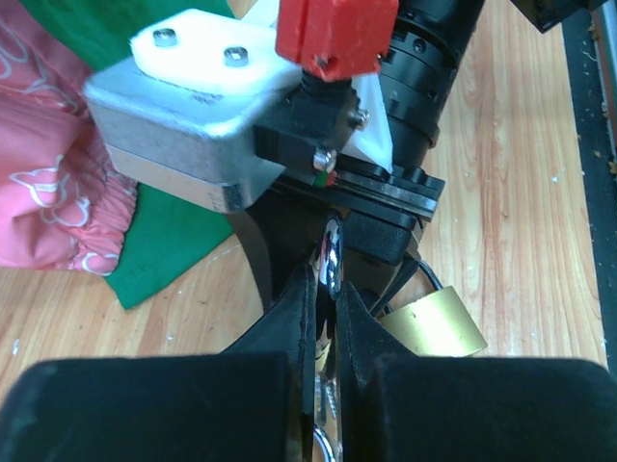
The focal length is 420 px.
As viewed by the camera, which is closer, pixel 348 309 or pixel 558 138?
pixel 348 309

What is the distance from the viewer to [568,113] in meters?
0.286

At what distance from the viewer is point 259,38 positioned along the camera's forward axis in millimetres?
92

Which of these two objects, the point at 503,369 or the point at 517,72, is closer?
the point at 503,369

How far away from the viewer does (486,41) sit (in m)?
0.321

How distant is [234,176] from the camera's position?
0.086 metres

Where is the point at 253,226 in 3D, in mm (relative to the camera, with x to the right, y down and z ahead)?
(-20, -2, 157)

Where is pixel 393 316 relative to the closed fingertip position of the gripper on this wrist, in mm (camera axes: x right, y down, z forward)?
(39, 28, 82)

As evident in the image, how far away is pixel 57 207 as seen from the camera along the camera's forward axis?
0.231 m

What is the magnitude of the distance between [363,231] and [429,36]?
0.269 ft

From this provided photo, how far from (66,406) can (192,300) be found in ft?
0.750

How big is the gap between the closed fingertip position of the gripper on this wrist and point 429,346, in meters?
0.097

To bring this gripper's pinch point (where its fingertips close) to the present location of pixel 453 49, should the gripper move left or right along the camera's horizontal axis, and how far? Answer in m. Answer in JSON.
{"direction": "right", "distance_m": 0.048}

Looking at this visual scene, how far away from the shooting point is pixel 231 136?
0.080 m

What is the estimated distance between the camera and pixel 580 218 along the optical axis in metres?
0.252

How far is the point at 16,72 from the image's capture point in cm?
23.7

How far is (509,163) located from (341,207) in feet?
0.631

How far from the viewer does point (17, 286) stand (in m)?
0.270

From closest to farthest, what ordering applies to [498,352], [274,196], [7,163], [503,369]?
[503,369]
[274,196]
[7,163]
[498,352]

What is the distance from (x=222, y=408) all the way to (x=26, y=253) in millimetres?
240

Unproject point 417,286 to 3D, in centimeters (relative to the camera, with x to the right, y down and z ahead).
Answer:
(6.5, 3.3, 24.5)

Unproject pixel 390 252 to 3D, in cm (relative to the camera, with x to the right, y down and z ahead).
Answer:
(2.5, 0.7, 12.7)

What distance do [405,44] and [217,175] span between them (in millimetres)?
105

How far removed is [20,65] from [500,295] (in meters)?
0.301

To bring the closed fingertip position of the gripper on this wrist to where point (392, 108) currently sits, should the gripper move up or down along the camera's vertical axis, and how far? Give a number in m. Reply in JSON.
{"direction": "up", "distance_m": 0.065}

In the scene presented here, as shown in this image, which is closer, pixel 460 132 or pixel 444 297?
pixel 444 297

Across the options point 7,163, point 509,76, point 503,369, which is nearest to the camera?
point 503,369
